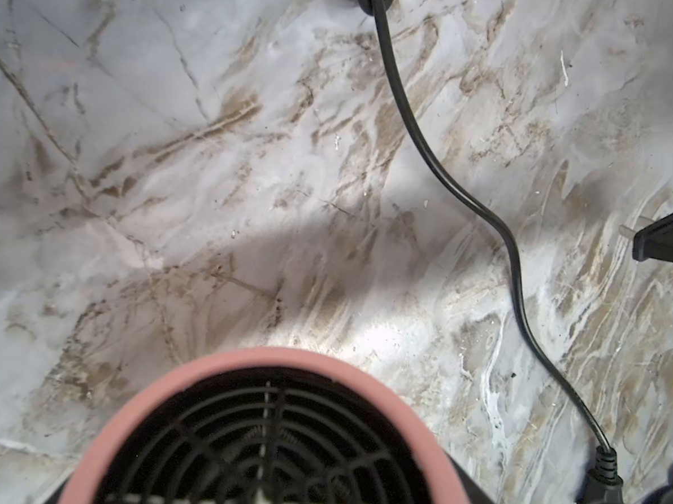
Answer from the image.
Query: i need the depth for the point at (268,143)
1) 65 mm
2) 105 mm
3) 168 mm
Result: 3
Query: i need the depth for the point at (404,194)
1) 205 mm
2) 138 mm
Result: 1
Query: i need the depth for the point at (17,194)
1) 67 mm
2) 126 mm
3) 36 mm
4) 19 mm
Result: 2
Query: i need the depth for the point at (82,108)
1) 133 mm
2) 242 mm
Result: 1
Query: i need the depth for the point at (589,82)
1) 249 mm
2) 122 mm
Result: 1
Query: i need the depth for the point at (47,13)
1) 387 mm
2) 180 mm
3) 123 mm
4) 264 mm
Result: 3
